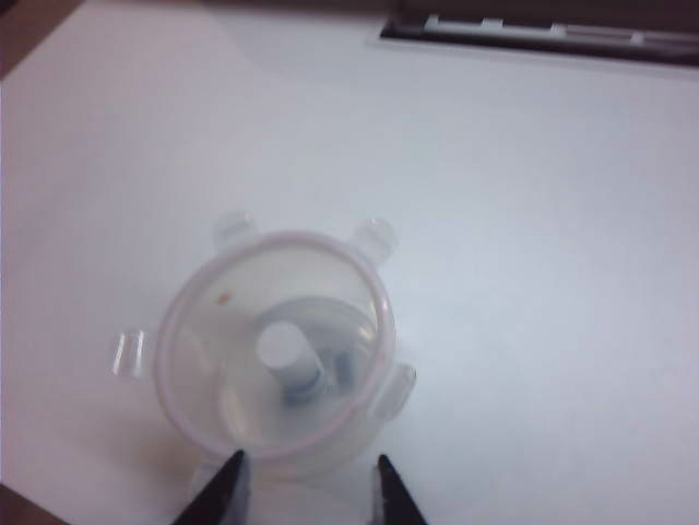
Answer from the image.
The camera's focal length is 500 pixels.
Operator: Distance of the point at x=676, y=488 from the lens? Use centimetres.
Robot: I'd estimate 29.4 cm.
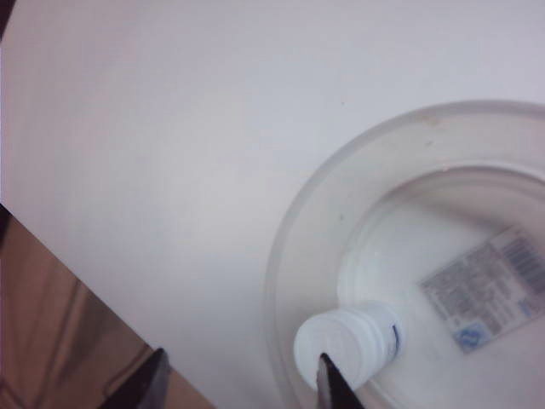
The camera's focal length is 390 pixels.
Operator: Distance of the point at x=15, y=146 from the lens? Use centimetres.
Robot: I'd estimate 43.1 cm.
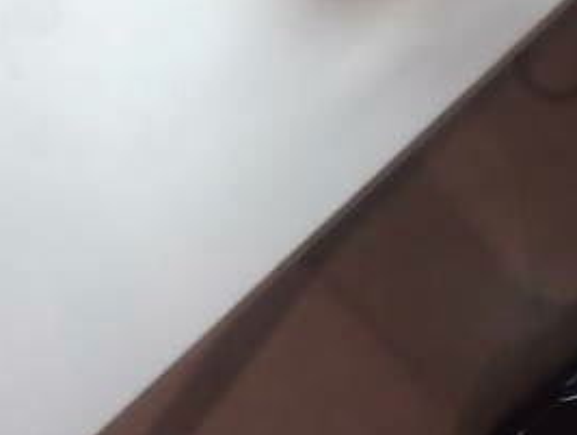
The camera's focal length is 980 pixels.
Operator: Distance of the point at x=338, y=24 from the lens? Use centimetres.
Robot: I'd estimate 42.7 cm.
